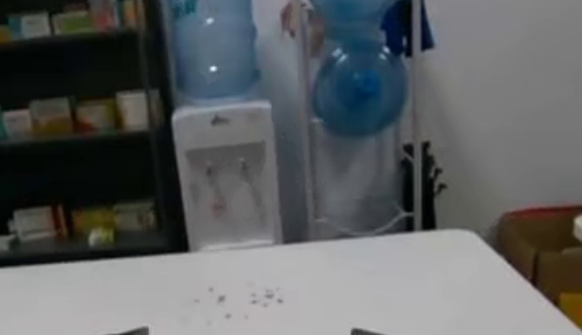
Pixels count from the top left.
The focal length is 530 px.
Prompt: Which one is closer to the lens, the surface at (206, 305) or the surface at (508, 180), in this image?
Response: surface at (206, 305)

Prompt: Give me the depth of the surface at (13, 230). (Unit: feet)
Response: 6.0

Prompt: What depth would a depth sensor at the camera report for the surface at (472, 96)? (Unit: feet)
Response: 6.6

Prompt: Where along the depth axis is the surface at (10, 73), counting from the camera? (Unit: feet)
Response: 6.1

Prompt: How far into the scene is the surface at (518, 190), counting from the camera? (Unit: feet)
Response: 6.9

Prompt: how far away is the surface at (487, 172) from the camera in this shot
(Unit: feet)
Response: 6.8

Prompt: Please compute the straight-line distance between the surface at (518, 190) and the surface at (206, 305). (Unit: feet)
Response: 5.9

